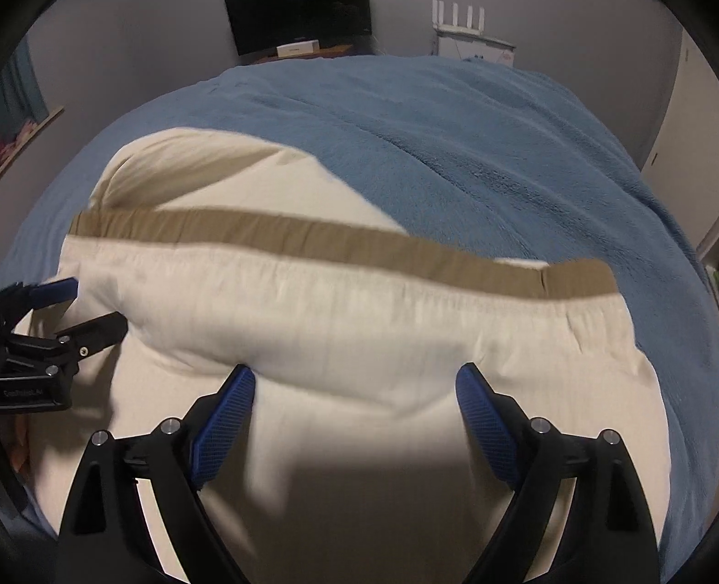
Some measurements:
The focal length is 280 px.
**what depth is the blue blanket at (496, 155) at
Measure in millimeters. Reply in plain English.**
From where the picture was taken, the blue blanket at (496, 155) is about 231 millimetres away.

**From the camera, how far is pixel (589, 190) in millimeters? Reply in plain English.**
Along the camera's viewing axis, pixel (589, 190) is 190 millimetres out.

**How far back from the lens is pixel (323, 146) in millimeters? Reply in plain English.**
The range from the camera to pixel (323, 146) is 274 millimetres.

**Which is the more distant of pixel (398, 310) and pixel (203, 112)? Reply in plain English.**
Ranking pixel (398, 310) and pixel (203, 112) by depth, the farther comes out as pixel (203, 112).

